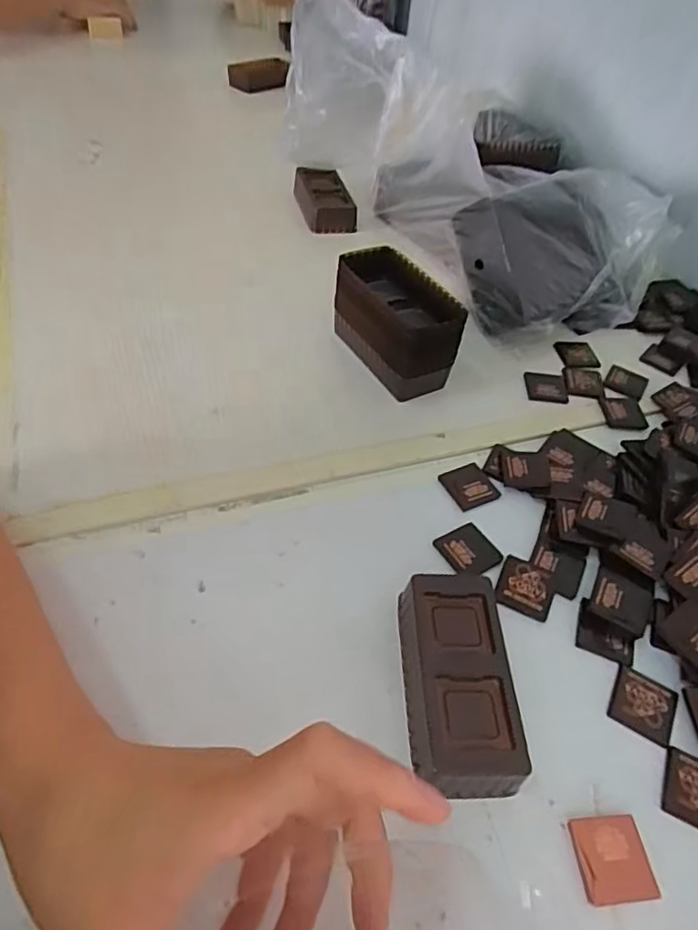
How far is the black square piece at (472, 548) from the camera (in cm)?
38.7
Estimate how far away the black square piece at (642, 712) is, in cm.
33.2
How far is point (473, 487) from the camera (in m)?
0.422
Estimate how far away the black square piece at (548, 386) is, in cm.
50.4
